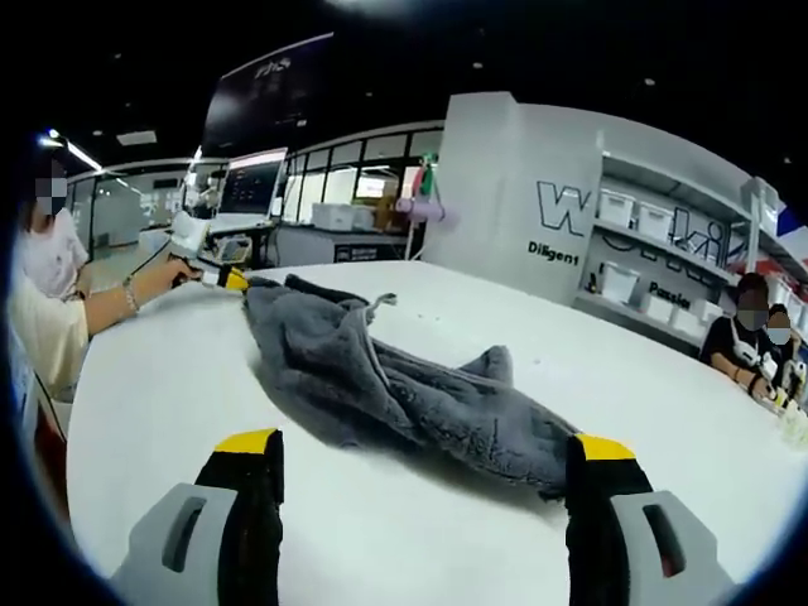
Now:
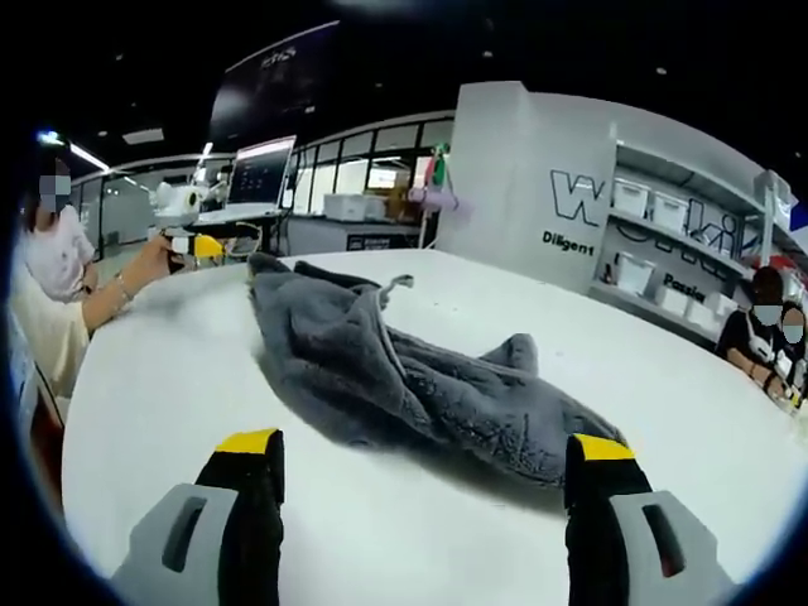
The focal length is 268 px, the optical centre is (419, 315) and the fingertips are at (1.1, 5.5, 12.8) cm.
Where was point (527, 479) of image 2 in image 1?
[496, 476]
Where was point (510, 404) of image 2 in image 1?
[483, 410]
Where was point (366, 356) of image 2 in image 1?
[355, 370]
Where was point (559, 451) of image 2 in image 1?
[526, 451]
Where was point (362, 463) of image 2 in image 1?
[353, 464]
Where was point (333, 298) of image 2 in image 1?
[324, 313]
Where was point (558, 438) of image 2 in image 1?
[526, 440]
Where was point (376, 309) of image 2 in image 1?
[363, 326]
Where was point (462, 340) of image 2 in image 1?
[443, 352]
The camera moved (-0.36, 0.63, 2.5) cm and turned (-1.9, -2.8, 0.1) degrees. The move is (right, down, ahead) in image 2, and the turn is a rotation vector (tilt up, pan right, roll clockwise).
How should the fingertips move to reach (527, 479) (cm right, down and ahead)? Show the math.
Match in image 1: (496, 476)
Lens distortion: too large to triangulate
Depth ≈ 13.6 cm
Right of the camera ≈ 6.8 cm
Down from the camera ≈ 10.3 cm
Offset = (right, down, depth) - fingertips = (6.8, 10.3, 13.6) - (1.1, 5.5, 12.8) = (5.7, 4.8, 0.8) cm
Between the fingers? no
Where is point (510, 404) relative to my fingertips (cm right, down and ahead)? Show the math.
Match in image 1: (483, 410)
Lens distortion: too large to triangulate
Depth ≈ 16.6 cm
Right of the camera ≈ 6.1 cm
Down from the camera ≈ 6.0 cm
Offset = (right, down, depth) - fingertips = (6.1, 6.0, 16.6) - (1.1, 5.5, 12.8) = (5.0, 0.5, 3.8) cm
Between the fingers? no
